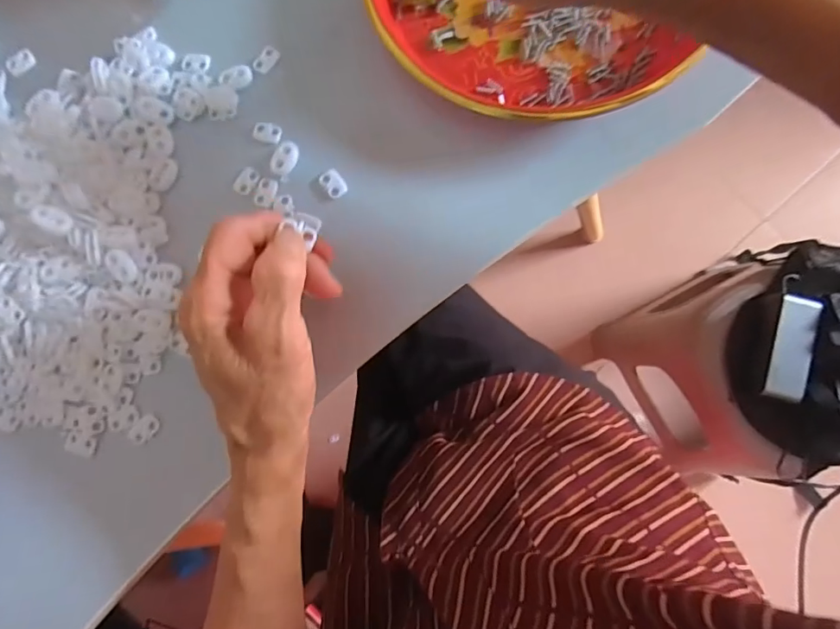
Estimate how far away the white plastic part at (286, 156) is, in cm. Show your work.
Edges: (292, 142), (276, 175)
True span ≈ 2.3 cm
Span in the image = √((292 - 276)² + (175 - 142)²) = 37 px
Focal length ≈ 490 px
Distance = focal length · true span / span in the image = 490 · 2.3 / 37 = 30.5 cm
